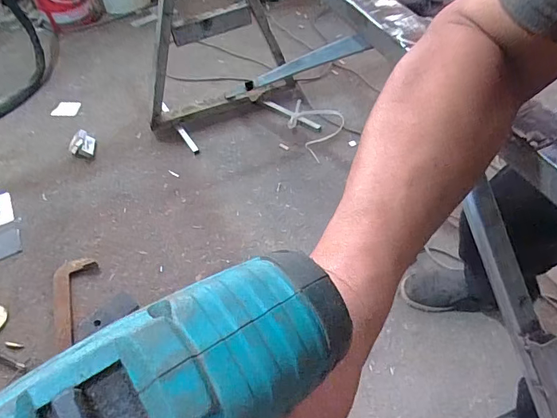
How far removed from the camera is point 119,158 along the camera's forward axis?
1443mm

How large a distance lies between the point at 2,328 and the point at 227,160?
2.574ft

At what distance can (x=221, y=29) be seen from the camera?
1.300 metres

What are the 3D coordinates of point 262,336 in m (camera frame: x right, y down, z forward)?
(-0.004, 0.033, 0.109)

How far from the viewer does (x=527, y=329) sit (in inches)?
18.34

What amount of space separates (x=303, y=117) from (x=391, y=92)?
123.3 cm

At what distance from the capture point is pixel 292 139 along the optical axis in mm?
1441

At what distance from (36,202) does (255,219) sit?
0.710 m

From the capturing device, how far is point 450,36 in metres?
0.276

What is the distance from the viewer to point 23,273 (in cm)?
115.5

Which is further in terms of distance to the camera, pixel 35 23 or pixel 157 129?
pixel 35 23

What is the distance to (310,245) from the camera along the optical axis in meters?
1.164

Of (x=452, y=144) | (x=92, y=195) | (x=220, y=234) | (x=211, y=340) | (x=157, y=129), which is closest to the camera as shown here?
(x=211, y=340)

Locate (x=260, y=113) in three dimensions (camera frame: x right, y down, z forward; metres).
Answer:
(-0.067, -0.349, 1.528)

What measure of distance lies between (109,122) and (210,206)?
620 mm

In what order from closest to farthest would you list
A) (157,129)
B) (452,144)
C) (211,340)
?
(211,340)
(452,144)
(157,129)

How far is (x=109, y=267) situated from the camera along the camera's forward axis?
1.144 m

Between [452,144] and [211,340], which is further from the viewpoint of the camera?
[452,144]

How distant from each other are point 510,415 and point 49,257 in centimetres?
119.5

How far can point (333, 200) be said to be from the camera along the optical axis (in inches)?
50.34

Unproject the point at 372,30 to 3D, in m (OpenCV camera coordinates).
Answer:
(0.111, -0.211, 0.496)

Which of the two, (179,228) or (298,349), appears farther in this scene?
(179,228)

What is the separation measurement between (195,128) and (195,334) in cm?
142.2
